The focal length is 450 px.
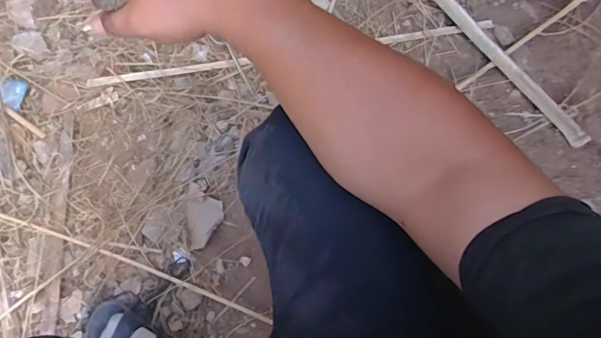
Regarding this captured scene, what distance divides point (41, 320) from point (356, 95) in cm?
74.6

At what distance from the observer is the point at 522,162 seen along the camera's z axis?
12.69 inches

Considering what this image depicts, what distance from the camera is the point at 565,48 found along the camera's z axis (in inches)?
35.53

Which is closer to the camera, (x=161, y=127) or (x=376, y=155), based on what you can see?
(x=376, y=155)

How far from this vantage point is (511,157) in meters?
0.32

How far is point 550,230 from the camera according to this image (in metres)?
0.27

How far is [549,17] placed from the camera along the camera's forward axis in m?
0.91

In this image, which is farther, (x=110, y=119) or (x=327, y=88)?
(x=110, y=119)

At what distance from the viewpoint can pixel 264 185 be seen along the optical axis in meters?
0.43

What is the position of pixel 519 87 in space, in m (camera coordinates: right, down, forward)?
(0.411, -0.154, 0.864)

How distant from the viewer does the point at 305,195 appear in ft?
1.31

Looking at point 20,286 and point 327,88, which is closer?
point 327,88

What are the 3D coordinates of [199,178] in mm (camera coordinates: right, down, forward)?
(-187, 18, 825)

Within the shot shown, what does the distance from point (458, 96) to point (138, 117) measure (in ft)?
2.22

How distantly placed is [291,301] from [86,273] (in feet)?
1.72

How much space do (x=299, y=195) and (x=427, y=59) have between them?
602 mm

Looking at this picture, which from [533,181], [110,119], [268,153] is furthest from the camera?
[110,119]

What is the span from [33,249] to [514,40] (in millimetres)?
982

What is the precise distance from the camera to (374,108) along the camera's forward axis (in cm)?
31.4

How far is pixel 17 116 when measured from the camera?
32.45 inches

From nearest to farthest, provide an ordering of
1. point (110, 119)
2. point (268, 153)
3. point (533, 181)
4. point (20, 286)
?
point (533, 181)
point (268, 153)
point (20, 286)
point (110, 119)

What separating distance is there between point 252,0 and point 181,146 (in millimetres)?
558

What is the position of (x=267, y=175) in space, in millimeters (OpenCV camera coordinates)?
(-31, 6, 419)
